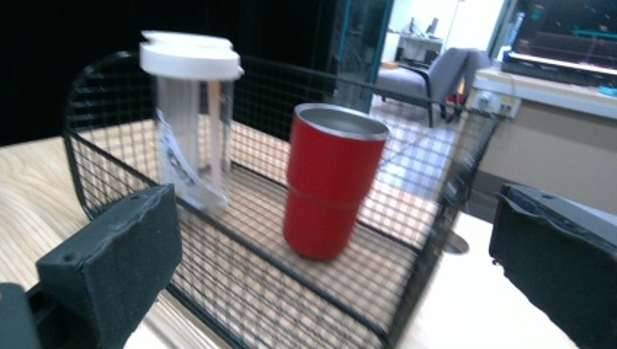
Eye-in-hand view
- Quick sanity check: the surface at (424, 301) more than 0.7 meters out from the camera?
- No
